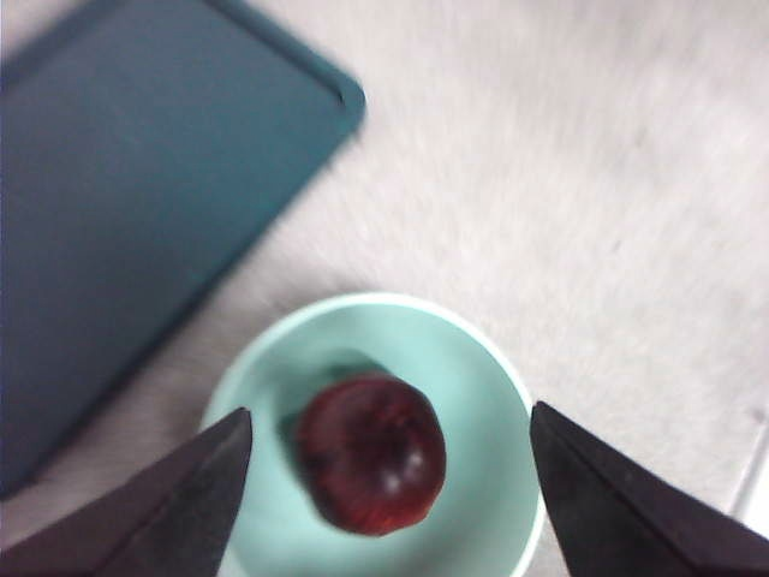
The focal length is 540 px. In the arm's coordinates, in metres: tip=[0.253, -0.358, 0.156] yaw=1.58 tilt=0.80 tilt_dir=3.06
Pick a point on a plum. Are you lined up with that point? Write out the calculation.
Plum: pixel (370, 454)
Spot straight below the gripper: (380, 463)
Offset right in the picture ≈ -0.003 m
Offset up in the picture ≈ 0.003 m
Picture right, in the arm's axes = (cos(yaw), sin(yaw)) = (cos(1.58), sin(1.58)) = (-0.009, 1.000)
Picture up, in the arm's axes = (-sin(yaw), cos(yaw)) = (-1.000, -0.009)
Move = offset right × picture right + offset up × picture up = -0.003 × (-0.009, 1.000) + 0.003 × (-1.000, -0.009) = (-0.003, -0.003) m
Goal = tip + move = (0.253, -0.358) + (-0.003, -0.003) = (0.250, -0.361) m
Distance to move = √((-0.003)² + (-0.003)²) = 0.004 m
Lined up (within 0.02 m)? 0.004 < 0.02, so yes
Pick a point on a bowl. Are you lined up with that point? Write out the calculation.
Bowl: pixel (487, 398)
Spot straight below the gripper: (380, 463)
Offset right in the picture ≈ 0.045 m
Offset up in the picture ≈ 0.030 m
Picture right, in the arm's axes = (cos(yaw), sin(yaw)) = (cos(1.58), sin(1.58)) = (-0.009, 1.000)
Picture up, in the arm's axes = (-sin(yaw), cos(yaw)) = (-1.000, -0.009)
Move = offset right × picture right + offset up × picture up = 0.045 × (-0.009, 1.000) + 0.030 × (-1.000, -0.009) = (-0.030, 0.045) m
Goal = tip + move = (0.253, -0.358) + (-0.030, 0.045) = (0.223, -0.313) m
Distance to move = √((-0.030)² + 0.045²) = 0.054 m
Lined up (within 0.02 m)? 0.054 ≥ 0.02, so no
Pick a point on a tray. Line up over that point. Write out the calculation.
Tray: pixel (131, 194)
Spot straight below the gripper: (380, 463)
Offset right in the picture ≈ -0.119 m
Offset up in the picture ≈ 0.132 m
Picture right, in the arm's axes = (cos(yaw), sin(yaw)) = (cos(1.58), sin(1.58)) = (-0.009, 1.000)
Picture up, in the arm's axes = (-sin(yaw), cos(yaw)) = (-1.000, -0.009)
Move = offset right × picture right + offset up × picture up = -0.119 × (-0.009, 1.000) + 0.132 × (-1.000, -0.009) = (-0.131, -0.120) m
Goal = tip + move = (0.253, -0.358) + (-0.131, -0.120) = (0.122, -0.478) m
Distance to move = √((-0.131)² + (-0.120)²) = 0.178 m
Already lined up (within 0.02 m)? 0.178 ≥ 0.02, so no
